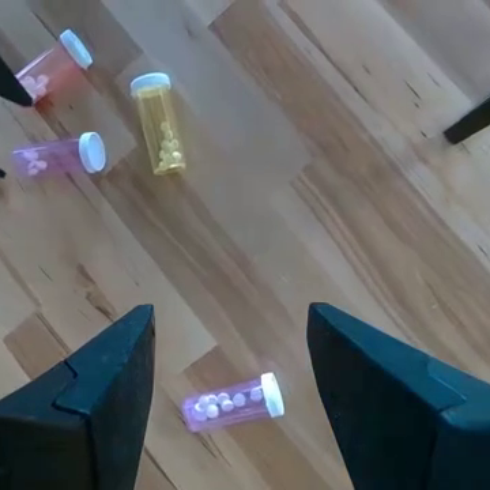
Relative to the gripper's current aim, how far over and up or down is the white cap at (74, 46)?
Left by 10.0cm, up by 7.8cm.

How much approach distance remains between the fingertips and the pink bottle at (56, 68)?
25.2cm.

From the wrist cam's point of view, where is the yellow bottle at (150, 87) relative to the gripper's aim, horizontally and vertically?
Left by 4.3cm, up by 5.0cm.

